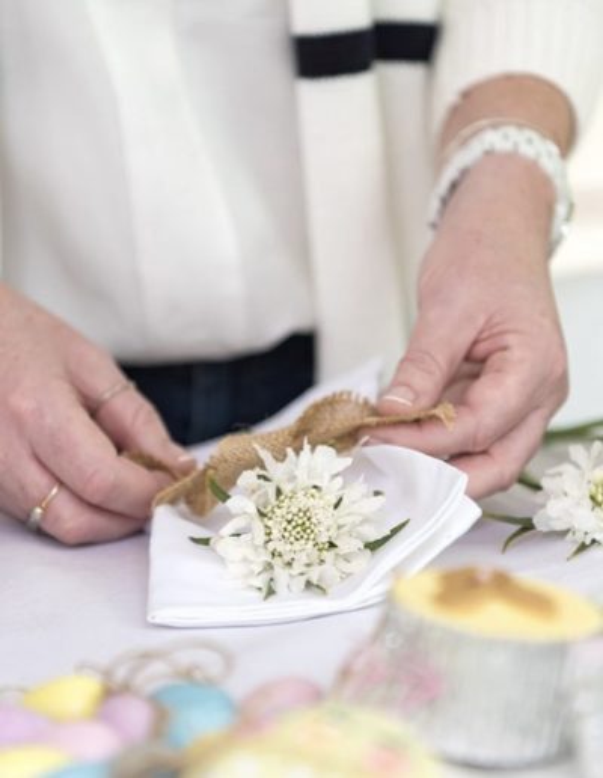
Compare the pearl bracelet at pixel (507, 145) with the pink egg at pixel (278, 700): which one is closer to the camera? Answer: The pink egg
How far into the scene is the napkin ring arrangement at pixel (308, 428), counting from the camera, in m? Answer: About 1.078 m
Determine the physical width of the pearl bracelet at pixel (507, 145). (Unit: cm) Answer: About 7.0 cm
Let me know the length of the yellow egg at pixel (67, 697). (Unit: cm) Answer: About 3.1 cm
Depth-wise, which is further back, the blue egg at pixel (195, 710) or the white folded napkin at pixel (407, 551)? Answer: The white folded napkin
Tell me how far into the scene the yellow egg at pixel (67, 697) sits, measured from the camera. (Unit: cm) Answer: About 79.7 cm
